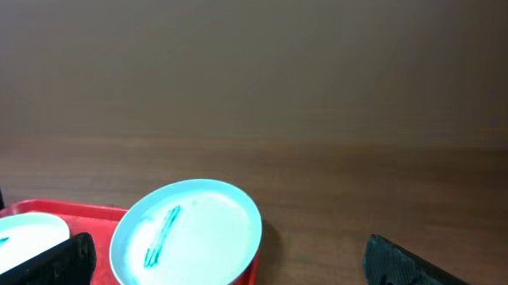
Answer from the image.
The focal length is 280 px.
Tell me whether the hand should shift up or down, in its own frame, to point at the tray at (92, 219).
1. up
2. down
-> 2.
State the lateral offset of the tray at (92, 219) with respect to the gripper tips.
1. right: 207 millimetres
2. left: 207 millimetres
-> 2.
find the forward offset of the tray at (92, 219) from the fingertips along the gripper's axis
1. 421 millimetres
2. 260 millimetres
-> 2.
